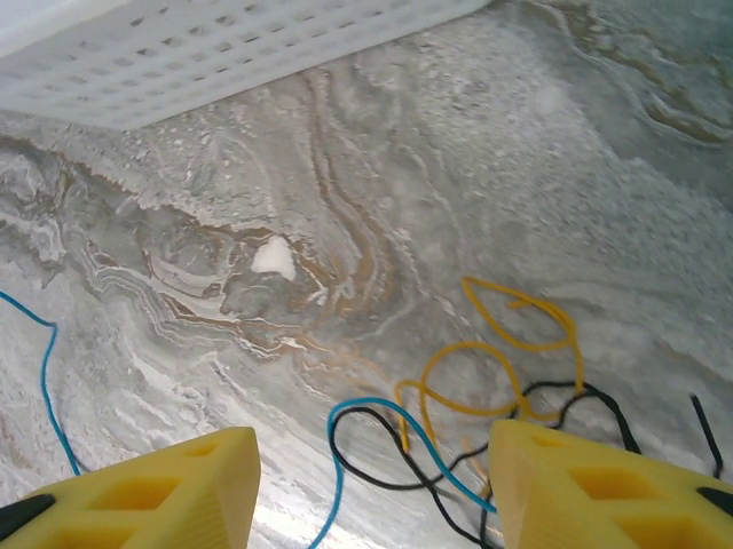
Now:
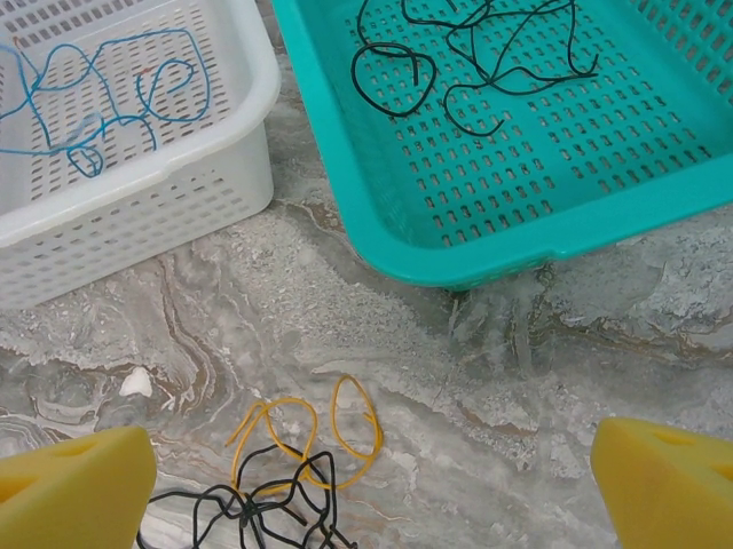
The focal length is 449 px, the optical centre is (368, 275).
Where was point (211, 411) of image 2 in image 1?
[378, 319]
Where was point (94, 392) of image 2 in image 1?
[219, 260]
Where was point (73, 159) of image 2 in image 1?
out of view
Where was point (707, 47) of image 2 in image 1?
out of view
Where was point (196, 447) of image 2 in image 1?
[355, 365]
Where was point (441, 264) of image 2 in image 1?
out of view
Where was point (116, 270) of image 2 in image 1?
[244, 88]
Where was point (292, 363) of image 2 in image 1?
[509, 272]
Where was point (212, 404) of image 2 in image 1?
[380, 309]
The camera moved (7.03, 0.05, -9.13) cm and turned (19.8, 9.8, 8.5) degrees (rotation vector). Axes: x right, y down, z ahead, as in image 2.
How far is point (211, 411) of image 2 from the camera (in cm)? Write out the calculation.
Same point in image 1: (378, 319)
Lens distortion: small
Without the rotation = (378, 319) rotated by (-19.8, -9.8, -8.5) degrees = (317, 493)
Parallax in x = 317 - 211 = 106 px
Pixels from centre = 317 - 368 = -51 px
Depth = (focal length × move right - pixels from centre × move ahead) / parallax = (449 × 7.03 - (-51) × (-9.13)) / 106 = (3156.47 - 465.63) / 106 = 2690.84 / 106 = 25.4 cm
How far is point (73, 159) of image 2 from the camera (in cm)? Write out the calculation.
Same point in image 1: out of view, so can't triangulate
Depth by eye ≈ 35.1 cm
